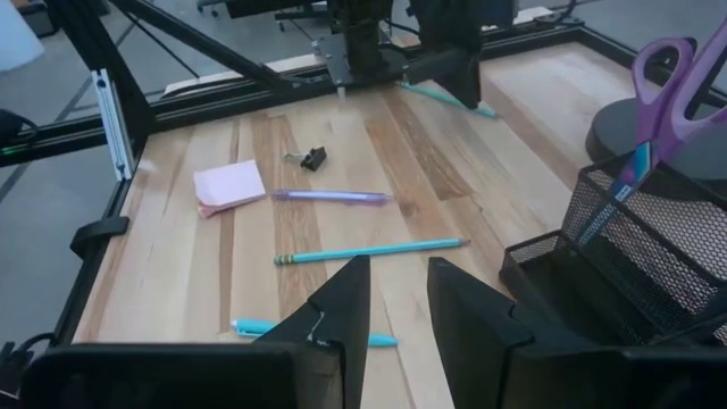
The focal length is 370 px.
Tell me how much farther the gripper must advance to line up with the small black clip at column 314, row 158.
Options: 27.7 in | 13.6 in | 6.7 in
13.6 in

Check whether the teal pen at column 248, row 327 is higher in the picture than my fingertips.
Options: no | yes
no

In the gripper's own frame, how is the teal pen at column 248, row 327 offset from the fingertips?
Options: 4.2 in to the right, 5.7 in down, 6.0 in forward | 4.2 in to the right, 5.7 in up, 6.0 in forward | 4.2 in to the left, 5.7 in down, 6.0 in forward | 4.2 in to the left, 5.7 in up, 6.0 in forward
4.2 in to the left, 5.7 in down, 6.0 in forward

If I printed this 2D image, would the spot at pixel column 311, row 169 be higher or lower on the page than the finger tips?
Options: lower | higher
higher

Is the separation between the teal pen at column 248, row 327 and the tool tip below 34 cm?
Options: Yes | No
Yes

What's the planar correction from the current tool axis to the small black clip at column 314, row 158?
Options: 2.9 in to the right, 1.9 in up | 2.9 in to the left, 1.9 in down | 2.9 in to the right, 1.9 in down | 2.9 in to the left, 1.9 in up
2.9 in to the left, 1.9 in down

